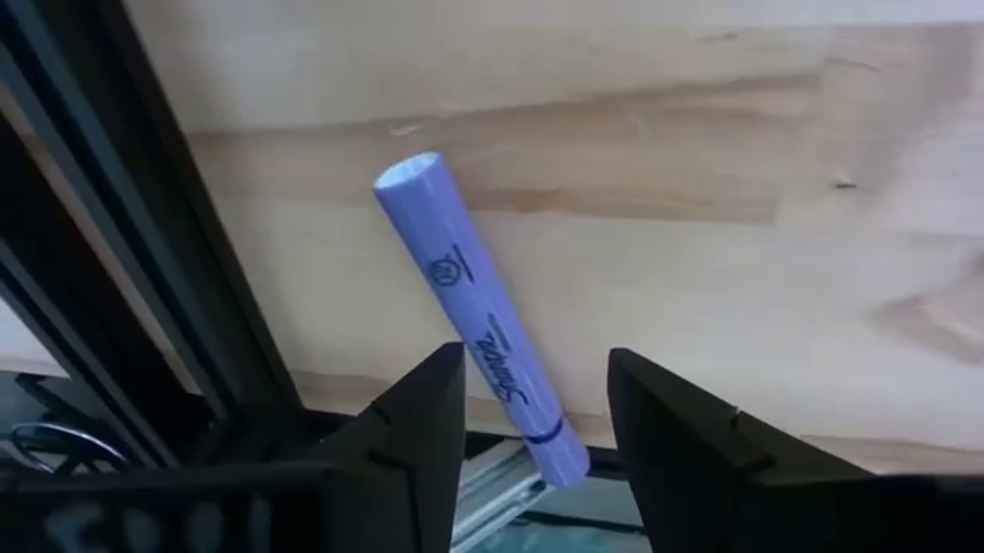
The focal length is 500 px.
<question>Sliding the purple marker at <480, 317> straight sideways in the image until it meets the black frame rail at <169, 292>, which direction would it travel: right or left?</question>
<answer>Left.</answer>
<question>If the gripper shifted slightly left, as seen from its camera, would its distance to the black frame rail at <169, 292> become larger or smaller?</question>
<answer>Smaller.</answer>
